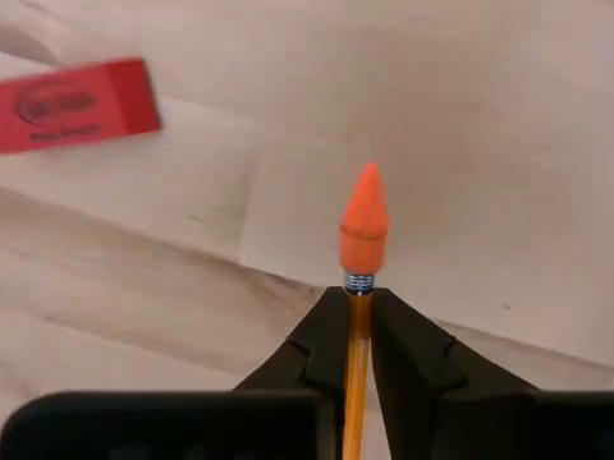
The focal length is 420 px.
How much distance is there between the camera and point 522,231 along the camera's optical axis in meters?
0.119

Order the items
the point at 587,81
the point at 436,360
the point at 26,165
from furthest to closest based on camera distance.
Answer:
the point at 26,165 → the point at 587,81 → the point at 436,360

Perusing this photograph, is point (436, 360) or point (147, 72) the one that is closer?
point (436, 360)

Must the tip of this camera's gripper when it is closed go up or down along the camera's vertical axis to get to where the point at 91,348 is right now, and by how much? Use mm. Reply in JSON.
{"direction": "down", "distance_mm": 25}

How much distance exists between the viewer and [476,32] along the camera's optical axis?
0.102 meters

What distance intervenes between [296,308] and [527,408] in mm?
102

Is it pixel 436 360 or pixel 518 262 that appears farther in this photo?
pixel 518 262

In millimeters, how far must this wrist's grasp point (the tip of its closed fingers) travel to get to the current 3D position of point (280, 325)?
41

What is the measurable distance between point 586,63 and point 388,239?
0.227 feet

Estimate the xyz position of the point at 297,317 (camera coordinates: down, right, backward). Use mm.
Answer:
(29, -3, -138)

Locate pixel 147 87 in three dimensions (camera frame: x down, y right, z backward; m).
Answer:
(-0.040, -0.044, -0.117)

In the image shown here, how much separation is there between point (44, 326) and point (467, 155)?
0.519ft

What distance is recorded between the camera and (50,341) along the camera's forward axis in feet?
0.518

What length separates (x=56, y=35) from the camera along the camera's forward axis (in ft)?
0.386

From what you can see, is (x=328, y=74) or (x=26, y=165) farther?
(x=26, y=165)

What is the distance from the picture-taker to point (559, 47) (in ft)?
0.333

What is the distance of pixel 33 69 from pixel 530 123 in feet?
0.459

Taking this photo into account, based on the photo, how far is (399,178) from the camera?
0.119 m

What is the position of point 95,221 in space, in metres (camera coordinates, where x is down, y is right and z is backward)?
(-0.003, -0.068, -0.136)

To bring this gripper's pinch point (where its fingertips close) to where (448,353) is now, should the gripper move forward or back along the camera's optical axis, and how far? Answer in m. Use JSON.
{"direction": "back", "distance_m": 0.040}

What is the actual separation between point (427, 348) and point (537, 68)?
0.080m

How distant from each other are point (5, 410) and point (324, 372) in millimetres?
179

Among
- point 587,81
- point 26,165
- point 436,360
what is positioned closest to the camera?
point 436,360

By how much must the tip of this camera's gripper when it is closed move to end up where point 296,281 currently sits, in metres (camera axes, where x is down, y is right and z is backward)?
(-0.003, -0.018, -0.025)

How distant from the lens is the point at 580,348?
128mm

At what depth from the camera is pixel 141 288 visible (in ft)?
0.468

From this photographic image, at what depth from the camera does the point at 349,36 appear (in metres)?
0.107
